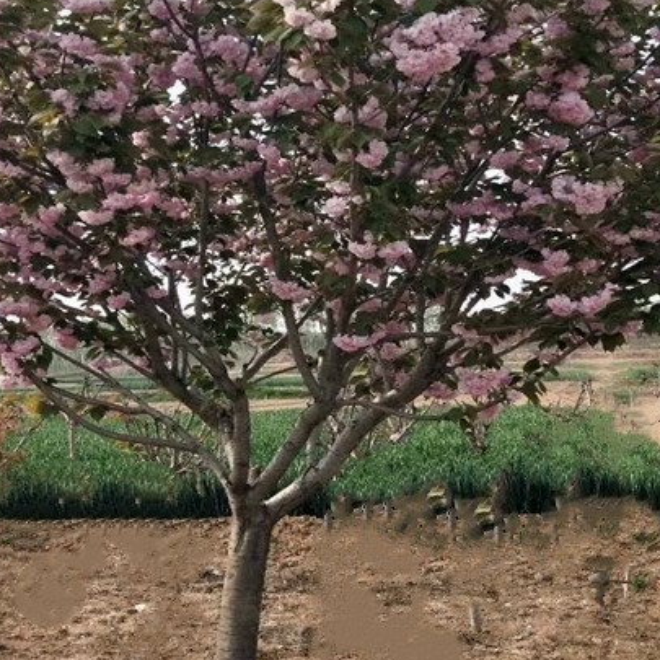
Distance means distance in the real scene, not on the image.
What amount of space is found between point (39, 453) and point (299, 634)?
326 inches

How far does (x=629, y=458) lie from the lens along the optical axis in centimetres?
1724

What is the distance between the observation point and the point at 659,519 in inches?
603

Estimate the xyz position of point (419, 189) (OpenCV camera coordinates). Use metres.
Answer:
(0.46, -0.72, 6.10)

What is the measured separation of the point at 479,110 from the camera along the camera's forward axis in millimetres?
5948

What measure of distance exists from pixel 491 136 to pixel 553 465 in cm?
1060

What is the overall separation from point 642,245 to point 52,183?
307 centimetres

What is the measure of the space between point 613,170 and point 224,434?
311 cm

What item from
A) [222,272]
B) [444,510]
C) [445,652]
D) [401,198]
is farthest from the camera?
[444,510]

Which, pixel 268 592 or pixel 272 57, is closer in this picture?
pixel 272 57

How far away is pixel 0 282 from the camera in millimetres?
6750

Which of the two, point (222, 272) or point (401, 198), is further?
point (222, 272)

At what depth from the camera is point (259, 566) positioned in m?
7.24

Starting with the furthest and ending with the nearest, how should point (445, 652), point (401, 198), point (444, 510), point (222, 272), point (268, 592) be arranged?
1. point (444, 510)
2. point (268, 592)
3. point (445, 652)
4. point (222, 272)
5. point (401, 198)

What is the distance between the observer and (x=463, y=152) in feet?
19.7

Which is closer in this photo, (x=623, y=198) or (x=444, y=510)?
(x=623, y=198)

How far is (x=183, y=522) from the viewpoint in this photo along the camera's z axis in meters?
15.3

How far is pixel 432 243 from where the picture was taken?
6.05m

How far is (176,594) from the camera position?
1260cm

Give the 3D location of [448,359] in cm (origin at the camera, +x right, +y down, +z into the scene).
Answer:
(66, 16, 675)

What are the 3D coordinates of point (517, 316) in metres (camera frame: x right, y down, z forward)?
(0.99, -0.07, 6.40)

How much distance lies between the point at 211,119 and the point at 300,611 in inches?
269

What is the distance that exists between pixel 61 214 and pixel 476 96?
2209 mm
